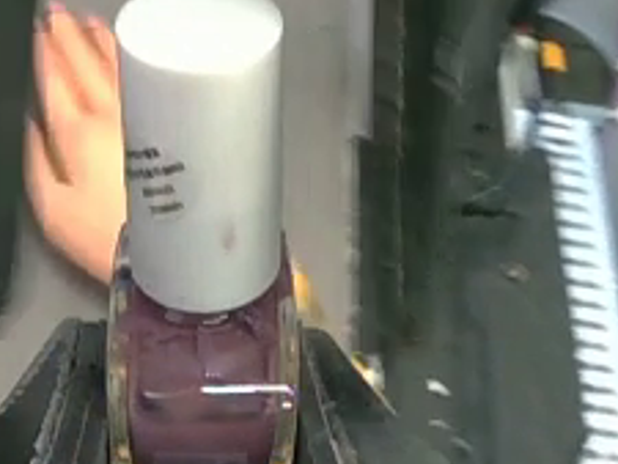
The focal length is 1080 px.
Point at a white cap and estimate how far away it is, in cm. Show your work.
Pixel: (199, 42)
Endpoints: (124, 146), (278, 146)
Apparent size = 278 - 124 = 154 px
Actual size ≈ 1.4 cm
Distance = focal length * actual size / apparent size = 1080 * 1.4 / 154 = 9.8 cm
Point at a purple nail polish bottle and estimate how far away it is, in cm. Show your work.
Pixel: (204, 319)
Endpoints: (113, 281), (289, 281)
Apparent size = 289 - 113 = 176 px
Actual size ≈ 1.9 cm
Distance = focal length * actual size / apparent size = 1080 * 1.9 / 176 = 11.7 cm
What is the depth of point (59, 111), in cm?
50.4
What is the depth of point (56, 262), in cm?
48.4
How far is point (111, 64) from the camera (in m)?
0.534
